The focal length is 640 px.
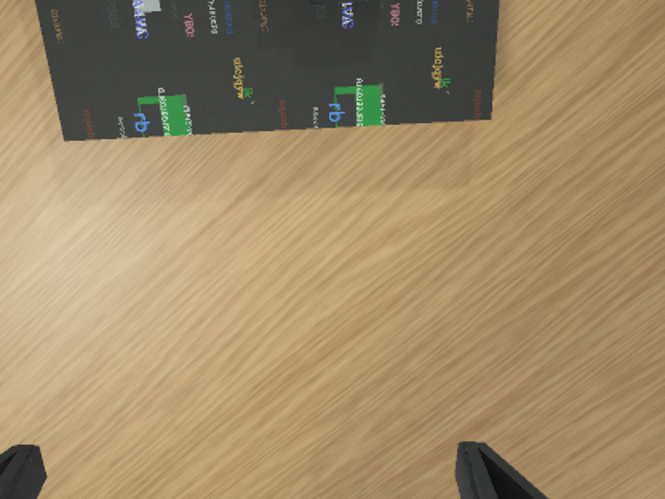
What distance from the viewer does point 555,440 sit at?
0.412 metres

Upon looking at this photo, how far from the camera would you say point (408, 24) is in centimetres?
27.7

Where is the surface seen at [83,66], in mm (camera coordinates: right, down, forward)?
(-110, -81, 277)

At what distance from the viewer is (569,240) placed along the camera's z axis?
0.351 meters

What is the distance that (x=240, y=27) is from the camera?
274 millimetres

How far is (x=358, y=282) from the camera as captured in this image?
355 mm

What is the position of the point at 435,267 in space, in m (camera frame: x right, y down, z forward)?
(0.056, 0.010, 0.354)

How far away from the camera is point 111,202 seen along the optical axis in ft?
1.074

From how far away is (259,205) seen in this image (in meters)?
0.332

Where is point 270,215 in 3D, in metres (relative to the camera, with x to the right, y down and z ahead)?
(-0.032, -0.018, 0.335)

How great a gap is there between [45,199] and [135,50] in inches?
3.92

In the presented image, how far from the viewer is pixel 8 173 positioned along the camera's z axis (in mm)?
318

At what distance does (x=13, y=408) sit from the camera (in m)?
0.381
